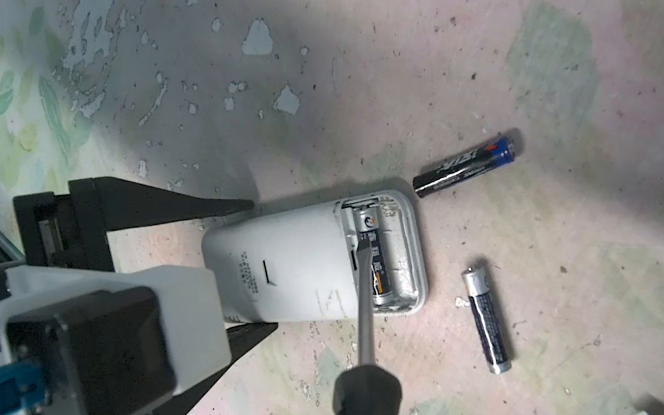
- Can you tell how far point <68, 18> is from the camera?
(a) 59.3 cm
(b) 18.3 cm
(c) 10.2 cm
(d) 32.9 cm
- (d)
- Is point <297, 119> out past 30 cm from the camera?
(a) No
(b) Yes
- (a)
- For this image, is point <514, 4> less than 20 cm away from the camera?
(a) No
(b) Yes
- (b)
- Do you think point <441, 166> or point <249, 413> is closer to the camera?
(a) point <441, 166>
(b) point <249, 413>
- (a)
- How far back is point <641, 224> relative to point <352, 393>, as seen by the camera?
(a) 7.3 cm
(b) 4.7 cm
- (b)
- Using depth, how far is point <249, 413> from point <441, 166>?
(a) 19.7 cm
(b) 30.8 cm
- (a)
- How long would a straight line from point <641, 224> to point <352, 393> be?
(a) 22.3 cm
(b) 12.3 cm
(c) 40.6 cm
- (b)
- I'd like to know the distance between point <297, 119> and point <68, 18>.
(a) 46.4 cm
(b) 21.7 cm
- (b)
